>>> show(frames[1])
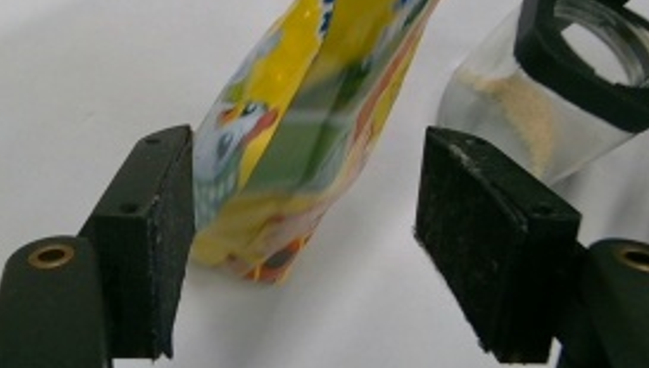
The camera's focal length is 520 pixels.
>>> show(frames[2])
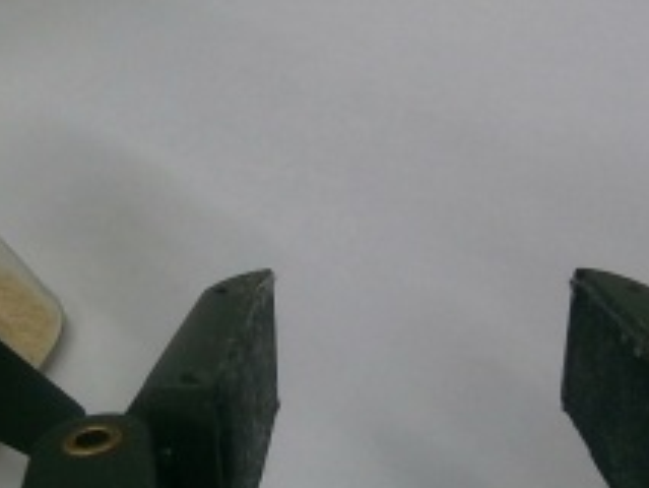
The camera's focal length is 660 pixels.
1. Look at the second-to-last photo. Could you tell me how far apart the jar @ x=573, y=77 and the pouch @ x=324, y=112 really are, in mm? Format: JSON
{"answer_mm": 156}
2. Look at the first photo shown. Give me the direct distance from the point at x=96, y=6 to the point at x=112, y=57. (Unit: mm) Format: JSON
{"answer_mm": 35}
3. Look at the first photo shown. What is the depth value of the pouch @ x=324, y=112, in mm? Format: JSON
{"answer_mm": 130}
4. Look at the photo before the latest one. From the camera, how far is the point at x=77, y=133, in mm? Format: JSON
{"answer_mm": 217}
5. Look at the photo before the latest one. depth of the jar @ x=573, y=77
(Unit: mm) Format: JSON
{"answer_mm": 238}
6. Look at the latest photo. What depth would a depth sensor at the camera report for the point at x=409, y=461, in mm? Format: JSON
{"answer_mm": 159}
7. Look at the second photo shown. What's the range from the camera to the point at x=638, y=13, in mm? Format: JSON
{"answer_mm": 239}
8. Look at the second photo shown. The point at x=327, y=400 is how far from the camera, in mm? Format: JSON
{"answer_mm": 173}
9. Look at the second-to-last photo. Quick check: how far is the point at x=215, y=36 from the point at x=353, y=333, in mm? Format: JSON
{"answer_mm": 167}
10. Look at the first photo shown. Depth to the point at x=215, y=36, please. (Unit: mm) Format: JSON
{"answer_mm": 273}
